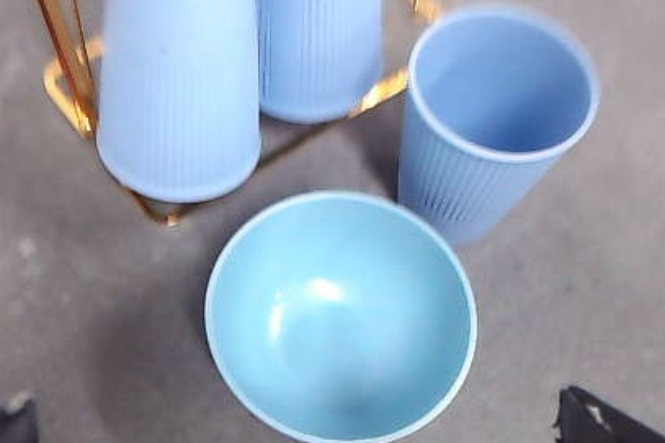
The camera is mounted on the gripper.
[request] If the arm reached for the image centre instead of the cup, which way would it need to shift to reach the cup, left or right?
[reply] right
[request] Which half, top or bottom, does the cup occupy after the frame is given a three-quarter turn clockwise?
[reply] top
